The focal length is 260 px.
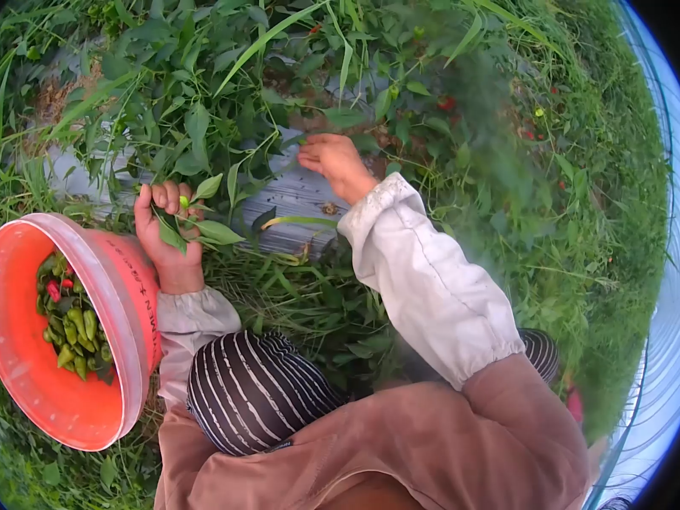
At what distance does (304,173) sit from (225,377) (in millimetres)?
400

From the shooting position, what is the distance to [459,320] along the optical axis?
246 millimetres

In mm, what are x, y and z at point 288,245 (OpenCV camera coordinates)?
(-103, -19, 518)

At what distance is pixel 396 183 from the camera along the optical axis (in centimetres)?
30.7

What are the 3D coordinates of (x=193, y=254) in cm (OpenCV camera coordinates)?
(-18.7, -0.1, 29.8)

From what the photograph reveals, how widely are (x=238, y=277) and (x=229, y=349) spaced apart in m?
0.314

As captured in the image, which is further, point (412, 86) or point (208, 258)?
point (208, 258)

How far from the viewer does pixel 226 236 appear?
31.7 centimetres

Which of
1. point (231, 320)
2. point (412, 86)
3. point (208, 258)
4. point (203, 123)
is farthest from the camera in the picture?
point (208, 258)

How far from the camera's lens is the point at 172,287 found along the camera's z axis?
0.286 metres

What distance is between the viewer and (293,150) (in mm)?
466

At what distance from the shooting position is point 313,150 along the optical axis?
1.253 ft

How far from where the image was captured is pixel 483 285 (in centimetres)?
27.3

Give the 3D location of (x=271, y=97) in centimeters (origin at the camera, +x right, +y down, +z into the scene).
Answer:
(-7.9, -19.3, 26.9)

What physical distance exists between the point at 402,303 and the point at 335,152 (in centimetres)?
22.6

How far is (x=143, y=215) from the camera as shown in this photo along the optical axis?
25.0 centimetres

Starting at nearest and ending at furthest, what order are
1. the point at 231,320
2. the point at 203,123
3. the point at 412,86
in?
1. the point at 203,123
2. the point at 412,86
3. the point at 231,320

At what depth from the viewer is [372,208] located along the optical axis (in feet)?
0.996

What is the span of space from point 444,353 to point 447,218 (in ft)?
0.751

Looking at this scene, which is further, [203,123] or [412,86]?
[412,86]

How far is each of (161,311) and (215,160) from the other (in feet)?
0.737

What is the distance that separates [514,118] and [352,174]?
0.665m
